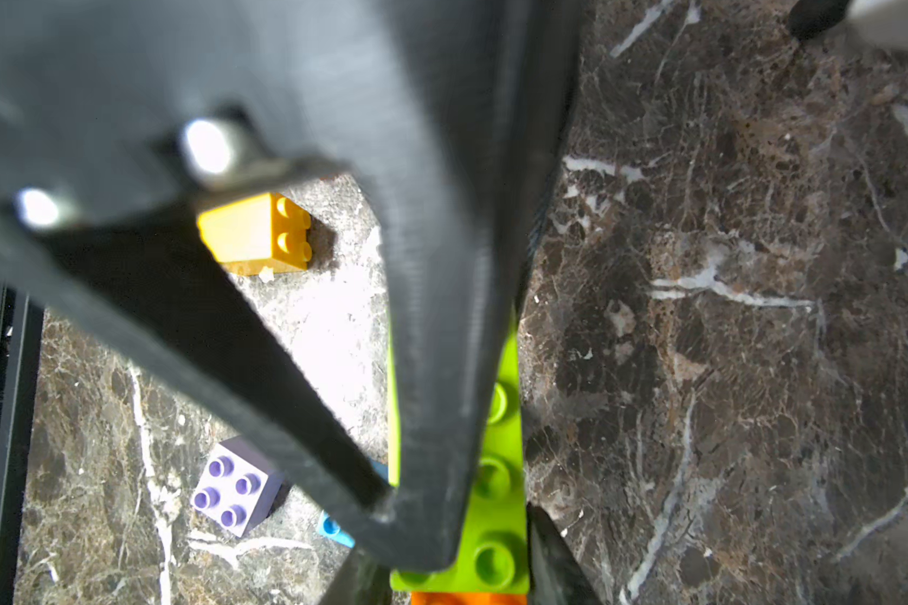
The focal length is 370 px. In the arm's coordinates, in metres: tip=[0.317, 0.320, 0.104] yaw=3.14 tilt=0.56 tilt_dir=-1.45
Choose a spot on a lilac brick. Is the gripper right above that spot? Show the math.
Lilac brick: pixel (239, 483)
Spot straight below the gripper: (455, 526)
Offset right in the image ≈ -0.110 m
Offset up in the image ≈ -0.017 m (as if seen from straight overhead; perspective puts the point's pixel above the landing spot)
Image right, in the arm's axes = (cos(yaw), sin(yaw)) = (cos(3.14), sin(3.14)) = (-1.000, 0.002)
Image up, in the arm's axes = (-sin(yaw), cos(yaw)) = (-0.002, -1.000)
Move = offset right * image right + offset up * image up = -0.110 * (-1.000, 0.002) + (-0.017) * (-0.002, -1.000) = (0.110, 0.017) m
Goal = tip + move = (0.317, 0.320) + (0.110, 0.017) = (0.427, 0.337) m
Distance to move = sqrt(0.110^2 + 0.017^2) = 0.111 m
Lined up (within 0.02 m)? 0.111 >= 0.02, so no
